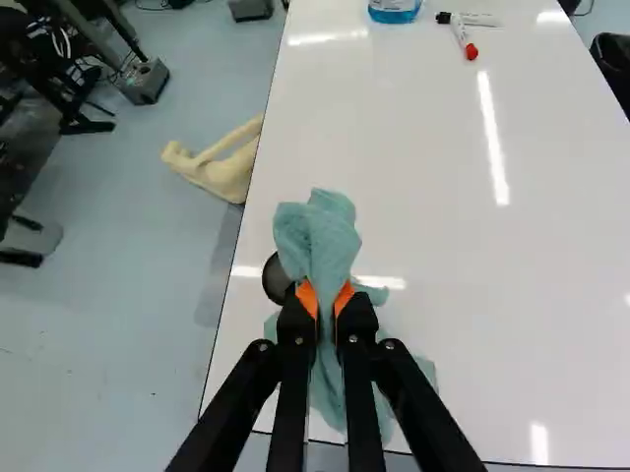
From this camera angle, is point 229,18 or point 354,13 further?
point 229,18

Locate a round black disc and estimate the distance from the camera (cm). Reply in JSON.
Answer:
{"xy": [276, 280], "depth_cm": 31.0}

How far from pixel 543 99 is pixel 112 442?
1794mm

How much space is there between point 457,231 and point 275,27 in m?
2.480

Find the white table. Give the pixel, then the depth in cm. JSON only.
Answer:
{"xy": [442, 247], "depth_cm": 30.8}

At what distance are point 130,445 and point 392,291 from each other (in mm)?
1389

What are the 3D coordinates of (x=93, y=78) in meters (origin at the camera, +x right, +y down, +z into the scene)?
(-2.109, -1.521, 2.051)

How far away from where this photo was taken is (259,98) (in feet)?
5.329

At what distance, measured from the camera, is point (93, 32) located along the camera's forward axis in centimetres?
186.0

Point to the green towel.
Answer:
(319, 237)

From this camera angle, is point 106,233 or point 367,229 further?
point 106,233

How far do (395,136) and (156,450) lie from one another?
56.29 inches

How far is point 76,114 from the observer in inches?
71.94

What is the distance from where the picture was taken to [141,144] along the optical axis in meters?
1.670

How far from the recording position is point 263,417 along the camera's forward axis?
246 millimetres

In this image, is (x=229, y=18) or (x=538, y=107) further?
(x=229, y=18)

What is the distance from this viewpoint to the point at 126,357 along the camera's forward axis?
3.656 feet

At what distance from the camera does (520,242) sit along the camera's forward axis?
0.298 metres

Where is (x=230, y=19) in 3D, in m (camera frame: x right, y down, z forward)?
(-0.859, -2.062, 2.098)

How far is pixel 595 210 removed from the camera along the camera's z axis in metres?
0.300
